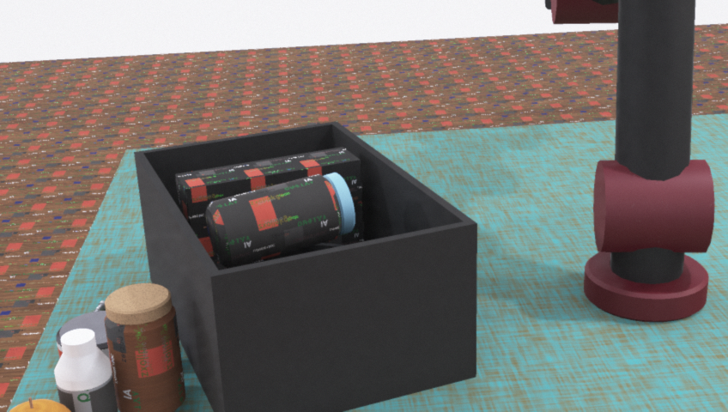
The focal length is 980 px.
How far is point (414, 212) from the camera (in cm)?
105.0
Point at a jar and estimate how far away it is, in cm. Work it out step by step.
Pixel: (144, 348)
Opposite edges: (109, 353), (179, 344)
Size in pixels = √((179 - 109)² + (353 - 344)²) = 71 px
True size ≈ 6.5 cm
Depth = focal length × true size / size in pixels = 980 × 6.5 / 71 = 89.7 cm
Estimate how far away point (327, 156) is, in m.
1.139
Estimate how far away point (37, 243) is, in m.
3.002
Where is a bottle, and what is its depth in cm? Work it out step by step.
Pixel: (84, 374)
Opposite edges: (55, 376), (111, 368)
Size in pixels = √((111 - 55)² + (376 - 368)²) = 57 px
True size ≈ 5.0 cm
Depth = focal length × true size / size in pixels = 980 × 5.0 / 57 = 86.0 cm
